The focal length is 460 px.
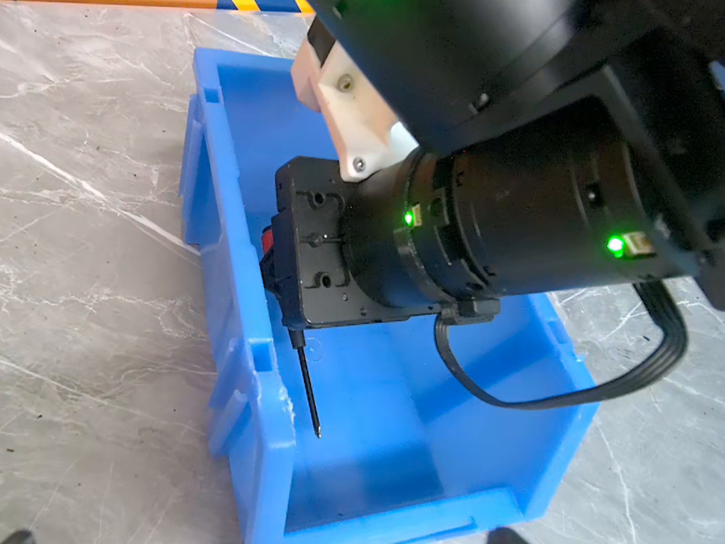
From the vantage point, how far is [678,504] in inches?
14.39

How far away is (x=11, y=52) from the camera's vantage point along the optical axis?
0.326m

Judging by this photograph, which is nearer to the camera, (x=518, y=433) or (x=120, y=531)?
(x=120, y=531)

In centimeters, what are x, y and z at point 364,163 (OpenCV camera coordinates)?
(-0.1, -4.0, 19.0)

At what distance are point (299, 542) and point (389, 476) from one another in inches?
4.04

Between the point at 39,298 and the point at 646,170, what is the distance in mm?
282

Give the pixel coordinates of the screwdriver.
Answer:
(307, 389)

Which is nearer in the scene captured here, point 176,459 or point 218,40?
point 176,459

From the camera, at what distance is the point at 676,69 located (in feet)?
0.380

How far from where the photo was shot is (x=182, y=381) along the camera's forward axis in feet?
0.830

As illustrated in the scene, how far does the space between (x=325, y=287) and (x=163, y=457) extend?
0.431 feet

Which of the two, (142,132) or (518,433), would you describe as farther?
(142,132)

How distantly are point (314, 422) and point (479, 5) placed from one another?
0.686 ft

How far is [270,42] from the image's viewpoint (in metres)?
0.471

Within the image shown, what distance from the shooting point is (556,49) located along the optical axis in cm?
10.8

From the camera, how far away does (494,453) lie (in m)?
0.257

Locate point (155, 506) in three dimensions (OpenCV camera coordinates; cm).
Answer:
(-10.6, 11.2, 21.4)

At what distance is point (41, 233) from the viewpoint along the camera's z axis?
0.260 m
